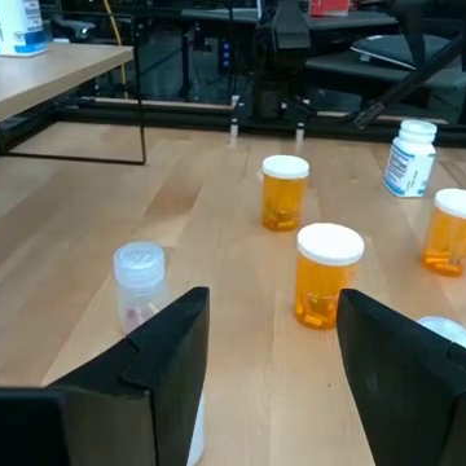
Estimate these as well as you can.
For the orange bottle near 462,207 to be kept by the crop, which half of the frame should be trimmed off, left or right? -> left
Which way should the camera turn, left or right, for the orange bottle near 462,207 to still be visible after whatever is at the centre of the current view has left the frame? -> right
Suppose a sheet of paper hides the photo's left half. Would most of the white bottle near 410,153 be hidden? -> no
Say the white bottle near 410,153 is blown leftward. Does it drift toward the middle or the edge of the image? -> the middle
